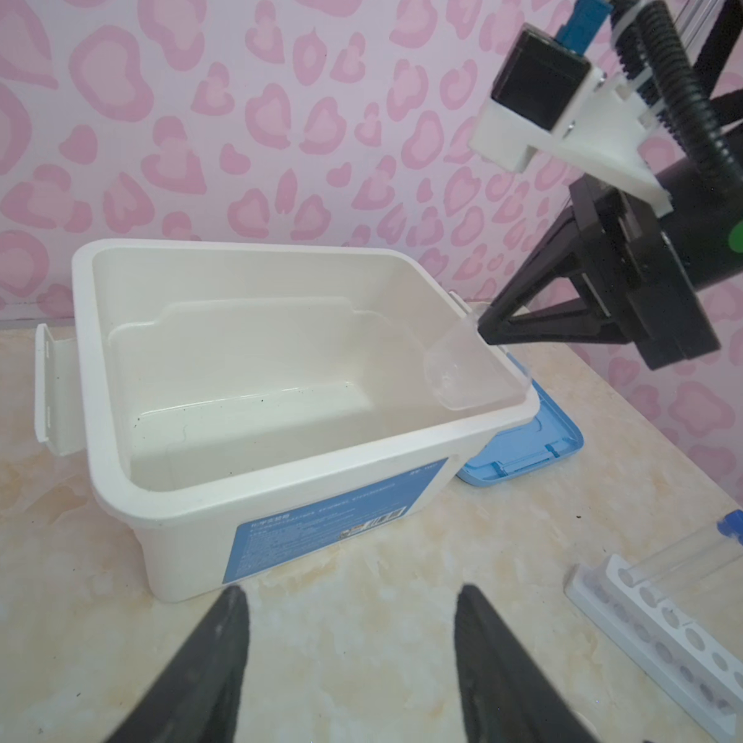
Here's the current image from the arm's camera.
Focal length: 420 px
State the position of the test tube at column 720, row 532 relative to the fingertips of the gripper as x, y, z values in cm, with the camera axes being x forward, y left, z up.
Answer: (24.0, -30.1, -7.1)
